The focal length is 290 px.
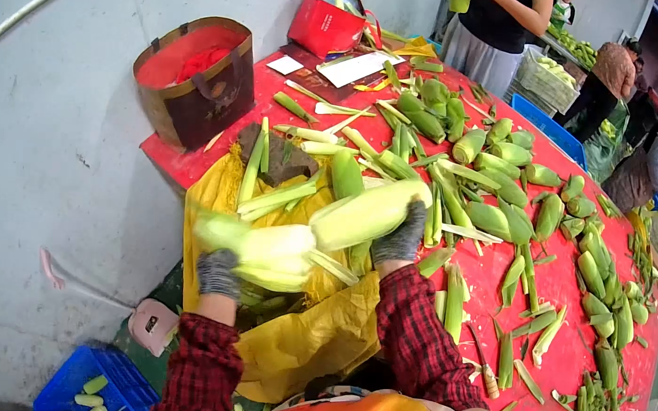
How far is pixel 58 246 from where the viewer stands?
62.3cm

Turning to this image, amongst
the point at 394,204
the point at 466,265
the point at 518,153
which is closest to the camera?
the point at 394,204

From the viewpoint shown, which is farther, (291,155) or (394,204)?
(291,155)

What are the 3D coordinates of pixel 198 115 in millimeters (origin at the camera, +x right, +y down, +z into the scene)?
(-323, -229, 648)

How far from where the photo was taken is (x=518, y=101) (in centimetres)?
154.2

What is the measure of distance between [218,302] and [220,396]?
0.140m

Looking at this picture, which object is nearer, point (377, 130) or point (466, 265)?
point (466, 265)

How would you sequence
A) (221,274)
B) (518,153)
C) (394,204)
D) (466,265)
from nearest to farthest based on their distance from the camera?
(221,274), (394,204), (466,265), (518,153)

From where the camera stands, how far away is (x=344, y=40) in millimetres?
978

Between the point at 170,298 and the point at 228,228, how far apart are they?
1252 millimetres

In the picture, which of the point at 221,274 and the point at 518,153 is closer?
the point at 221,274

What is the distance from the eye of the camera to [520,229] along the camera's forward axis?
704 mm

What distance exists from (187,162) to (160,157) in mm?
112

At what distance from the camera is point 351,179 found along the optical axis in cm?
68.2

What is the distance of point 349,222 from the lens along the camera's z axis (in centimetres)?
43.7

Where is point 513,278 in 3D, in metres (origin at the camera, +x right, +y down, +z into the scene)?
(0.508, 0.189, 0.653)

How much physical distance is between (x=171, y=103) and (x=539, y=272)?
112.3 cm

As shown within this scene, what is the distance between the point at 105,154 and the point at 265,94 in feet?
1.813

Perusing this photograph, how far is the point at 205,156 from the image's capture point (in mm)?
730

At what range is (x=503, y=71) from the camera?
3.708 feet

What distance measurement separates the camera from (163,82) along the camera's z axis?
690 millimetres

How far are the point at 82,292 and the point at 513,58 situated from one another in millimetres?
2246

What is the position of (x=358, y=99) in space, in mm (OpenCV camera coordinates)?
(105, -358, 933)
